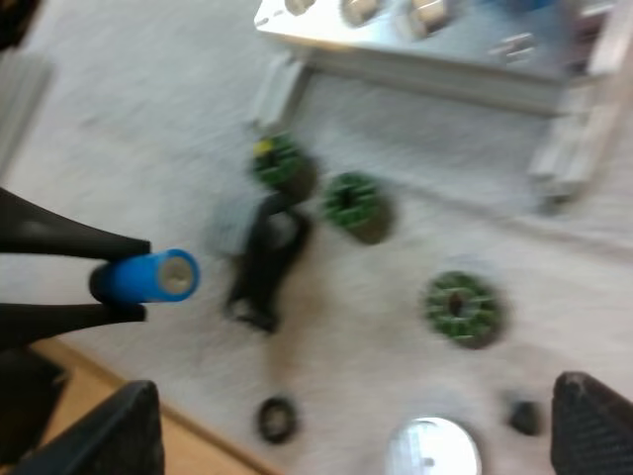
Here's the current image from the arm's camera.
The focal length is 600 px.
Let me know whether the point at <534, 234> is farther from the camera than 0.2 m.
yes
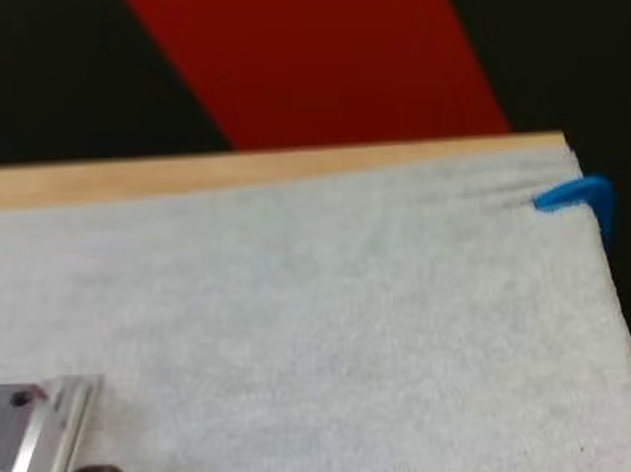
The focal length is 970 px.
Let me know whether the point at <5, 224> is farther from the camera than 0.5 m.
yes
